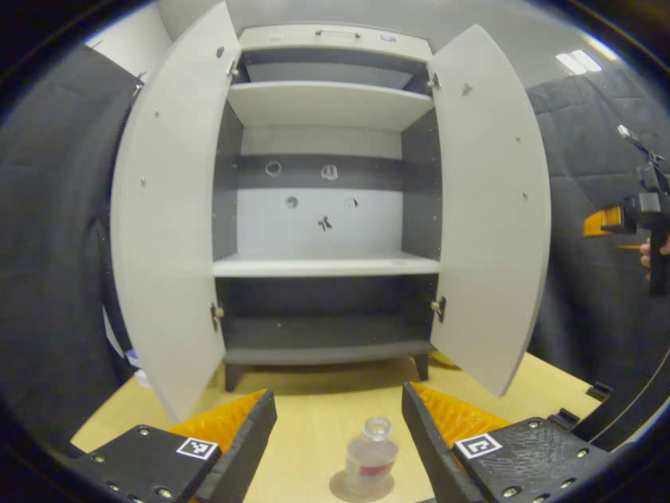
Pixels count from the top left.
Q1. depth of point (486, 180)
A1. 36.2 cm

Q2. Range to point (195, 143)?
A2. 34.9 cm

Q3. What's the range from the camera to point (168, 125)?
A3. 24.9 cm

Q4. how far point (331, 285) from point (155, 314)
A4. 51.7 cm

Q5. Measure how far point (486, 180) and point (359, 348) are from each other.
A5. 44.3 cm

